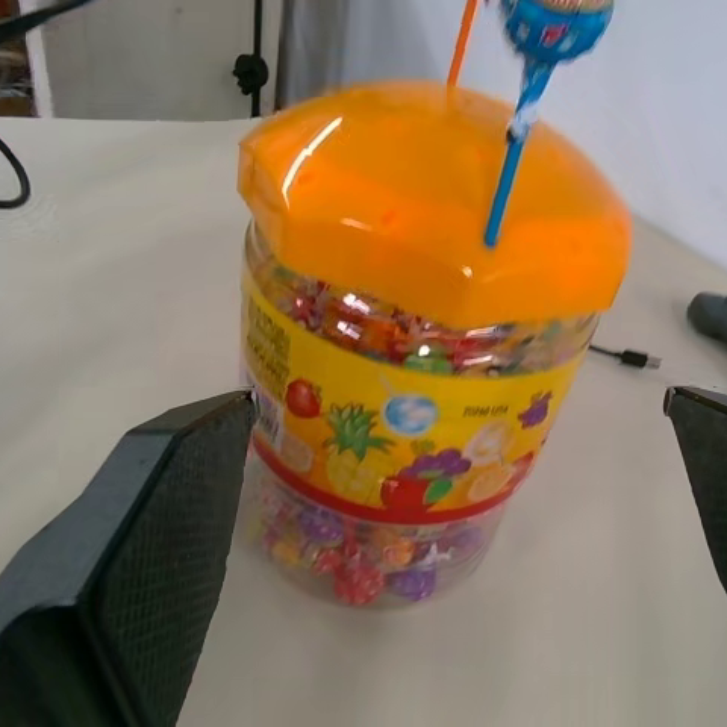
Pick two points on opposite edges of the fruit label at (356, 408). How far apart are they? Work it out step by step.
Actual span ≈ 10.5 cm
Edges: (252, 384), (538, 452)
Span in pixels = √((538 - 252)² + (452 - 384)²) = 294 px
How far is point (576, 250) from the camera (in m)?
0.165
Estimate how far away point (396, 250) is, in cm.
15.1
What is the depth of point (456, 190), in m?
0.154
